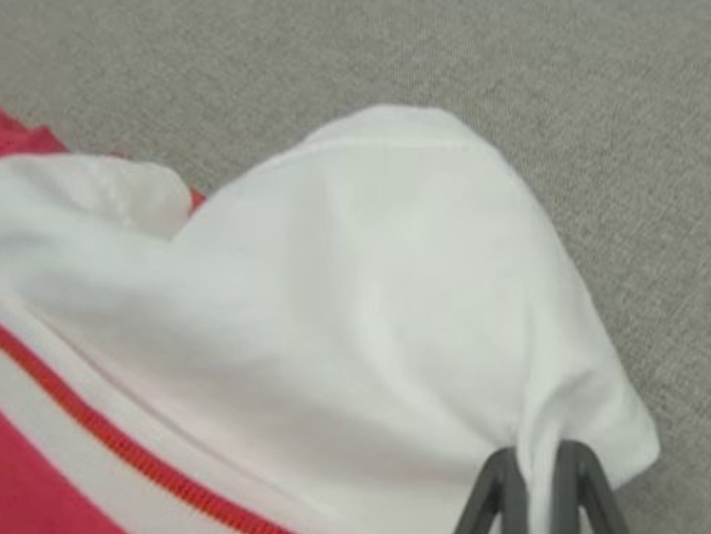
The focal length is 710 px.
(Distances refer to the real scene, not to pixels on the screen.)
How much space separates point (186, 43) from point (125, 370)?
6.26 inches

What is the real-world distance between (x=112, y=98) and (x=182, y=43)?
2.9cm

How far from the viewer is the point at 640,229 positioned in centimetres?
15.5

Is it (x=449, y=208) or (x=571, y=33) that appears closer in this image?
(x=449, y=208)

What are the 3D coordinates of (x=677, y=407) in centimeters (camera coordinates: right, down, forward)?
(6.1, 2.6, 12.5)

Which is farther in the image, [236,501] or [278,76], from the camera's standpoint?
[278,76]

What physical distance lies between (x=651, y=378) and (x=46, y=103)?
214 millimetres

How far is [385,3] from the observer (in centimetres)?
24.4

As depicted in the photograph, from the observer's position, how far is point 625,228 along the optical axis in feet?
0.51

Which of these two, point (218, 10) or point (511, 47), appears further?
point (218, 10)

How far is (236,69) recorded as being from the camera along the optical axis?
0.24 m

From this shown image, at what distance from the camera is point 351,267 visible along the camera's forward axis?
4.92 inches

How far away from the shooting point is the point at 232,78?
0.789 feet

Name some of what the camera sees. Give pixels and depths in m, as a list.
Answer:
- cloth (302, 289): 0.122 m

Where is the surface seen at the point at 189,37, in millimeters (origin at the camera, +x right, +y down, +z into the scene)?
(-51, -72, 263)

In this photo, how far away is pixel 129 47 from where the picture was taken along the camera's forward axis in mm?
270

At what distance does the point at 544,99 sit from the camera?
193mm
